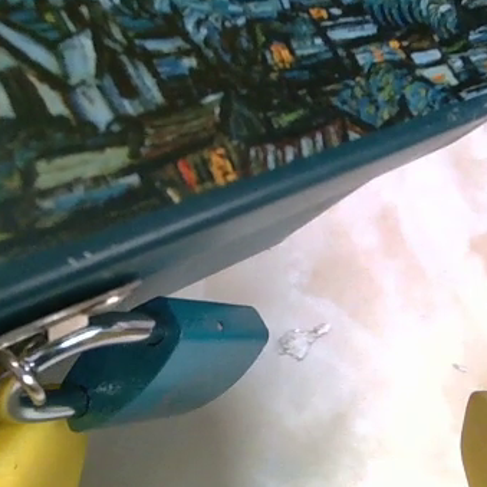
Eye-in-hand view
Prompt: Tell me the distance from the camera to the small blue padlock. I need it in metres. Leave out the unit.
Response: 0.082

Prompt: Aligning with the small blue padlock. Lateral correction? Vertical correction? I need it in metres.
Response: left by 0.017; up by 0.016

